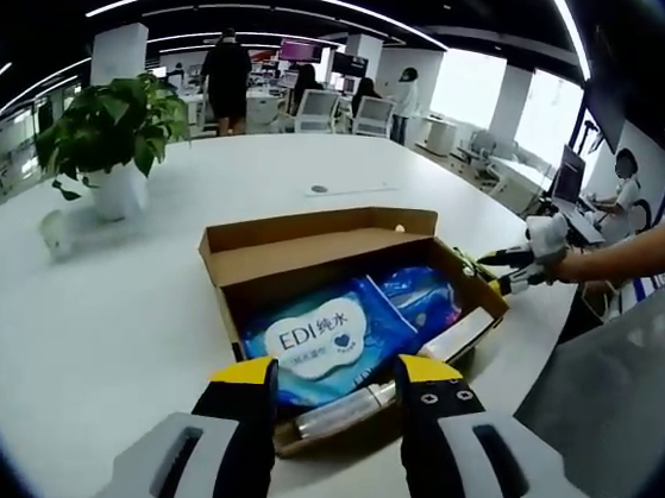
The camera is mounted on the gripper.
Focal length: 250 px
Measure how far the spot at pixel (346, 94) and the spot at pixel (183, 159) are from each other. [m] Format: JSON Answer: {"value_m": 3.762}
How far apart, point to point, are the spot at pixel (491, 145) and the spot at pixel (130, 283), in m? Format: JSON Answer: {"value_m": 4.985}
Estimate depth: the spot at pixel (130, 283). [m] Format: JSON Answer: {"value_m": 0.292}
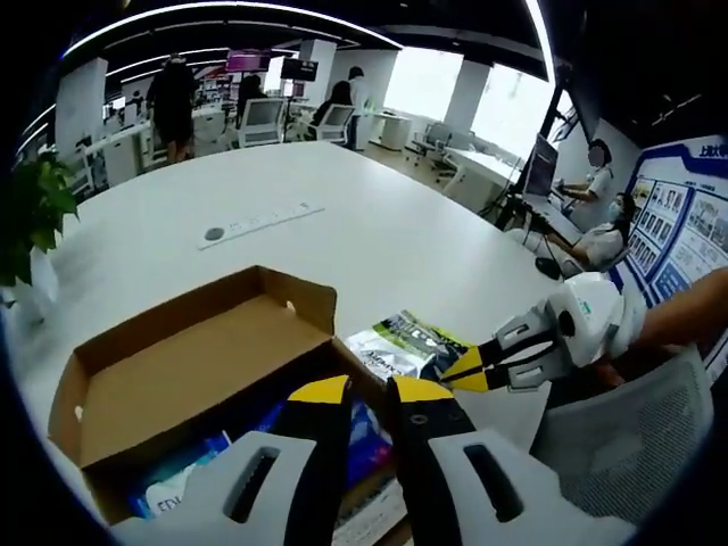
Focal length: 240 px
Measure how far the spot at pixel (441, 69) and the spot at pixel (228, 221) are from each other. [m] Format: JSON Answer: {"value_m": 5.595}
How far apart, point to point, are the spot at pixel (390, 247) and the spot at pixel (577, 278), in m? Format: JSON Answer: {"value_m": 0.351}
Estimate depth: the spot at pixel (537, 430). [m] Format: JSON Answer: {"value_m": 0.223}
